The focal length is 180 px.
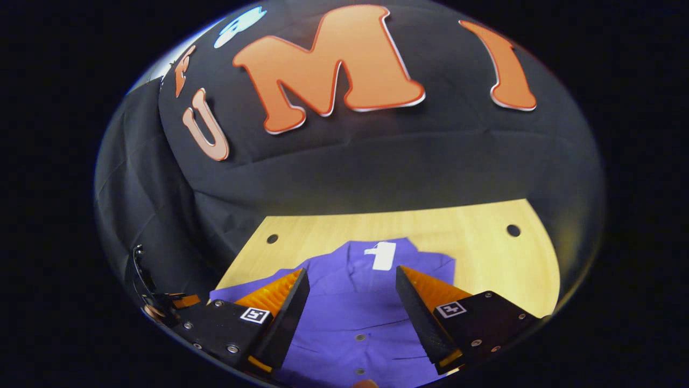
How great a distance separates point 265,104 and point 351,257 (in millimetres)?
487

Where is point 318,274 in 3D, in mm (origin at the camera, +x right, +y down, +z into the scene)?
(-73, 231, 420)

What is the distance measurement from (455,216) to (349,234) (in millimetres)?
353

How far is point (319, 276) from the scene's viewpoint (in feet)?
1.359

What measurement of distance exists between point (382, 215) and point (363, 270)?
0.240 m

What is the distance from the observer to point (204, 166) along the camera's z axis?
0.511 m

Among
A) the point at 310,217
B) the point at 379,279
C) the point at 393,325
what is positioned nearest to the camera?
the point at 393,325

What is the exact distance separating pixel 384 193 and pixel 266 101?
41.5cm

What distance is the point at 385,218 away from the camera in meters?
0.560

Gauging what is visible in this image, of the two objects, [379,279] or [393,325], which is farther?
[379,279]

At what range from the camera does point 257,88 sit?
0.866 ft

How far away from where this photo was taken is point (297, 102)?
0.961ft

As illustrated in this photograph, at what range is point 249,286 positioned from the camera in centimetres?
40.8

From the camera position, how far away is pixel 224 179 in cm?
55.8

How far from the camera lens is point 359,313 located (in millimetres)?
296

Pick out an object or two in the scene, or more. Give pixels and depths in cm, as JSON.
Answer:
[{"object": "white tag", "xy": [382, 255], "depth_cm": 42.6}, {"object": "table", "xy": [473, 237], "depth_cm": 37.9}, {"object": "shirt", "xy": [350, 318], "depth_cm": 28.8}]

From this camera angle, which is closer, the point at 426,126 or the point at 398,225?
the point at 426,126

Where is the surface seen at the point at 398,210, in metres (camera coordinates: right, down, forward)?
(0.172, 0.044, 0.549)
